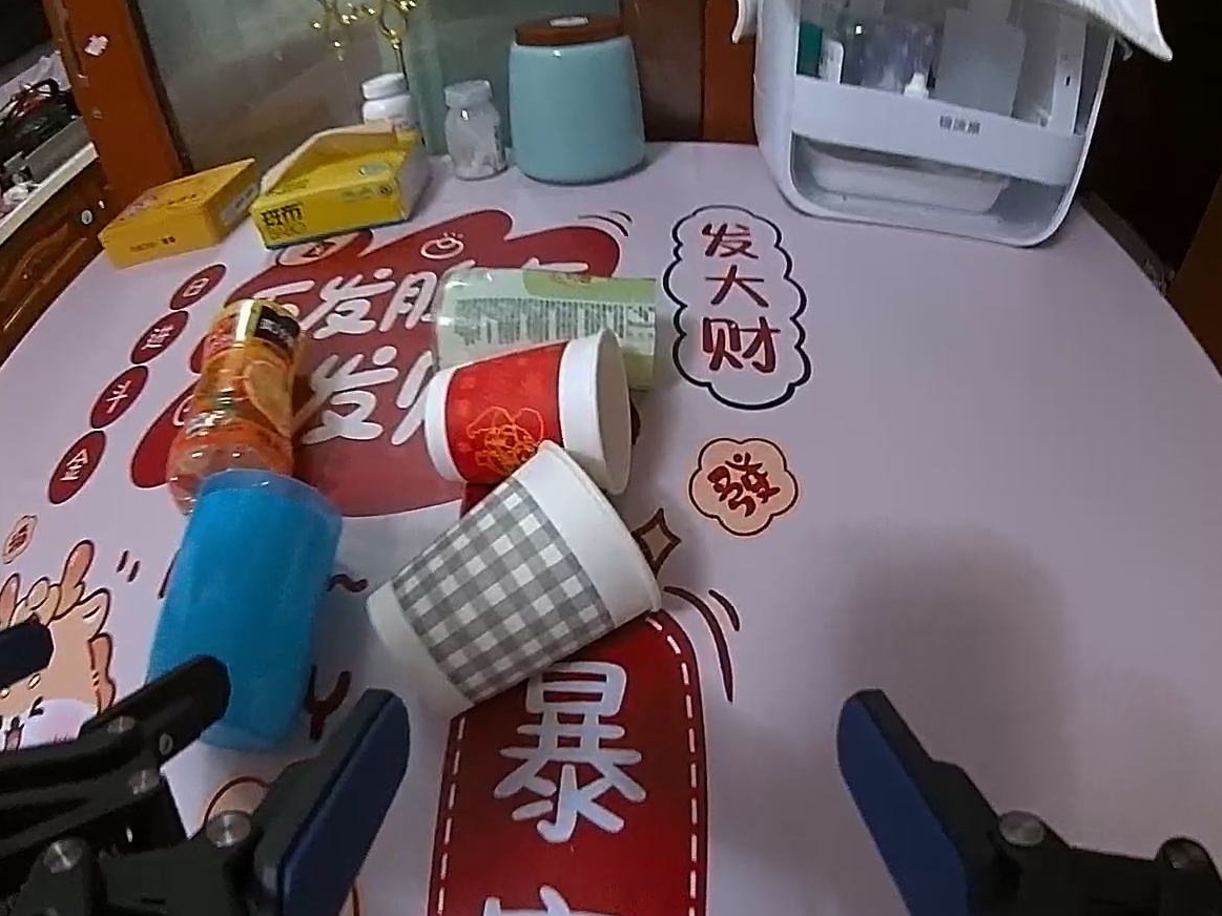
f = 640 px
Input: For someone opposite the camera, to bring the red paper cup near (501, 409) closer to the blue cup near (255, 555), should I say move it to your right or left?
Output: right
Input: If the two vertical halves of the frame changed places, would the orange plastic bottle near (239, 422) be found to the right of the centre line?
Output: yes
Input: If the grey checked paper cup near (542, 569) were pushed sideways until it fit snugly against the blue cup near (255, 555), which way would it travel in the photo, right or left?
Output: left
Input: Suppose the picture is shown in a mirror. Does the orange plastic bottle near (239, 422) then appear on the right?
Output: yes
